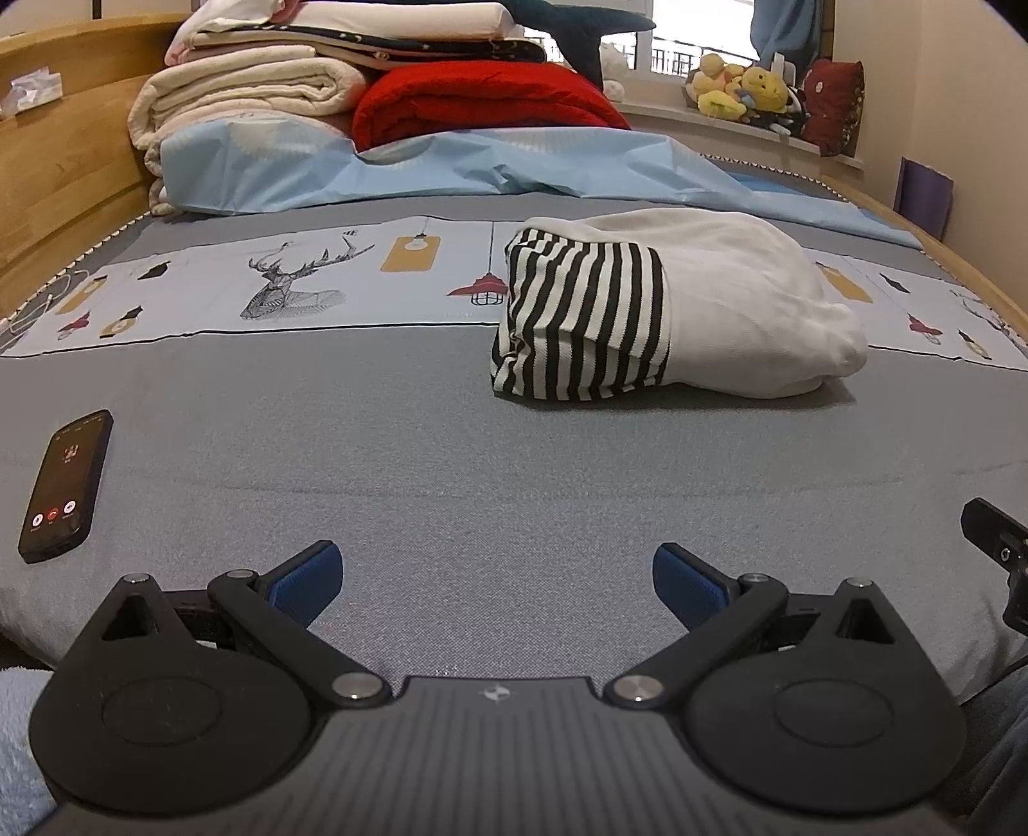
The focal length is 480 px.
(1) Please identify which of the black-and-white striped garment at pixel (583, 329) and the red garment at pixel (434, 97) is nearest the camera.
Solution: the black-and-white striped garment
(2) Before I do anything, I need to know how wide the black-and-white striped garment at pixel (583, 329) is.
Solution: 12.0 cm
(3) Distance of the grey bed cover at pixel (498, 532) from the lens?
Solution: 27.0 cm
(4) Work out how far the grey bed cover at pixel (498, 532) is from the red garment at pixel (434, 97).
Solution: 88.2 cm
